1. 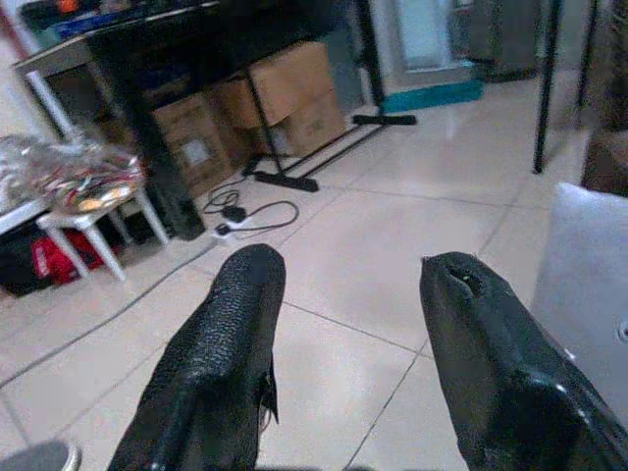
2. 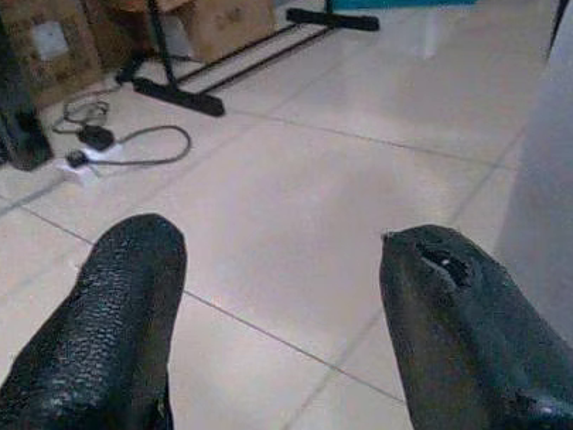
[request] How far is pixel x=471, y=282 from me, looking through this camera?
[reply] Roughly 7.5 centimetres.
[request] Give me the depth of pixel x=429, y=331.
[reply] Depth: 7.9 centimetres.
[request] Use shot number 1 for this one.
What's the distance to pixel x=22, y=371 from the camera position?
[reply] It's 99.5 centimetres away.
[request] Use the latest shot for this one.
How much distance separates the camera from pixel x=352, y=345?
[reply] It's roughly 79.9 centimetres from the lens.
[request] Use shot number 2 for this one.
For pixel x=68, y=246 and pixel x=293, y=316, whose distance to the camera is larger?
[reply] Pixel x=68, y=246 is the more distant one.
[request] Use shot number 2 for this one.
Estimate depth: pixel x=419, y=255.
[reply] It's 8.4 centimetres away.
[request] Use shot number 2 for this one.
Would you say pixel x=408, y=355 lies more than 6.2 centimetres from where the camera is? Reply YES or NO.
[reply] YES
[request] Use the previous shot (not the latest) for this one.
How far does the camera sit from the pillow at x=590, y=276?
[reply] I'd say 41.2 centimetres.
